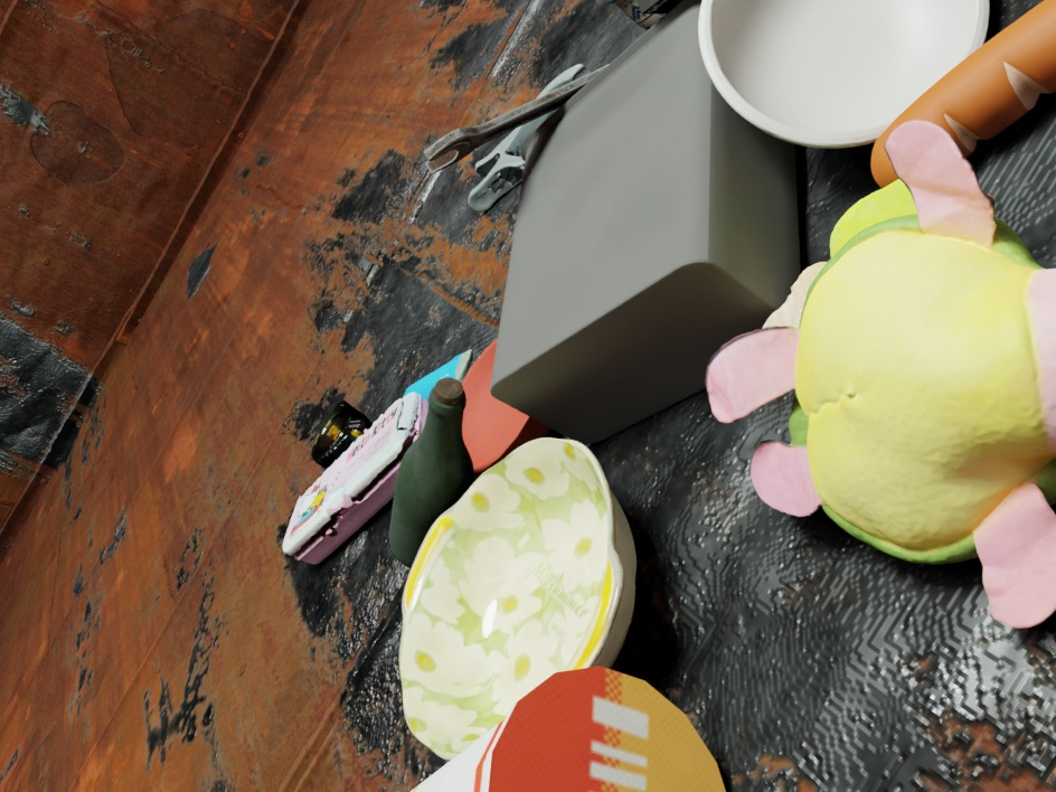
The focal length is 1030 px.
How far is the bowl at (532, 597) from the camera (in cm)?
59.1
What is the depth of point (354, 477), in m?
0.89
